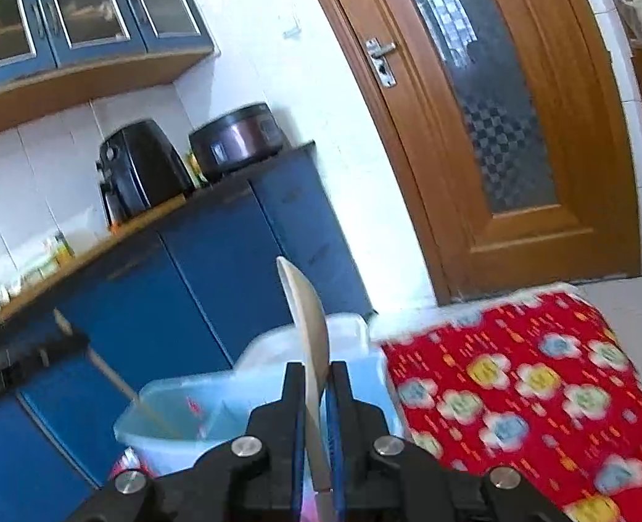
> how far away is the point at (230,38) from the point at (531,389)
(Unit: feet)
about 5.1 ft
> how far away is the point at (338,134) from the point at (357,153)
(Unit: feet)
about 0.3 ft
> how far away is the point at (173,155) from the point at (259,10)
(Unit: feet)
about 2.3 ft
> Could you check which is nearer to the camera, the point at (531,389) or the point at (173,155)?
the point at (531,389)
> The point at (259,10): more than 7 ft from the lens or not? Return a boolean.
false
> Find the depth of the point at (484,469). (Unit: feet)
about 0.8 ft
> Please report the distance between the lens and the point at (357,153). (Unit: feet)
about 4.5 ft
